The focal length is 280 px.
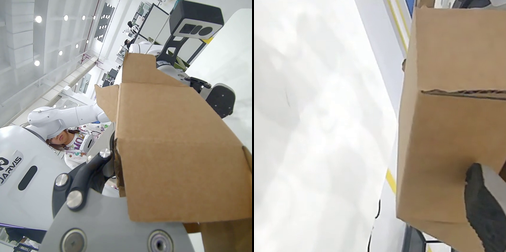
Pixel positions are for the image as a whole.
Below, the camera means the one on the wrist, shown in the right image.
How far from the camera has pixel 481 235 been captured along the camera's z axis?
0.10 meters

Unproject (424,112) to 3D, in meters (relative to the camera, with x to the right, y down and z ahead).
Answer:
(0.016, -0.005, 0.105)

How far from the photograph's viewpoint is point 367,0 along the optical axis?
8.060 ft

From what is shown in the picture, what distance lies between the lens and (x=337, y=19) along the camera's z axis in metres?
0.52

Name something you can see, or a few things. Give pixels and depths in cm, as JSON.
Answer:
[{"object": "carton", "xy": [496, 80], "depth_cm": 10.4}]

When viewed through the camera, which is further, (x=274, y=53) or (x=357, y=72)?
(x=357, y=72)

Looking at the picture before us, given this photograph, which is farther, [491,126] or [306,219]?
[306,219]

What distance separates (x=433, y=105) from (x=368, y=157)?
1.527 ft

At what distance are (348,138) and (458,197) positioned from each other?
367mm

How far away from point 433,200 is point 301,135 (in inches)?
10.35

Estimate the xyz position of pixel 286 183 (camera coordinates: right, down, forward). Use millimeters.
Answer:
(-110, 67, 325)

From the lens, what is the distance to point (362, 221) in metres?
0.49

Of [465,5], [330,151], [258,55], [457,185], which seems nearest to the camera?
[457,185]

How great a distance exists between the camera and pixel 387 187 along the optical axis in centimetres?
205.8

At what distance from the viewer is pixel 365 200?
0.52 m

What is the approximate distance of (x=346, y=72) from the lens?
52.7cm

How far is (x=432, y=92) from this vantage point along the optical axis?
0.329 ft

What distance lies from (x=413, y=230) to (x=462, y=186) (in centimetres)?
227.4
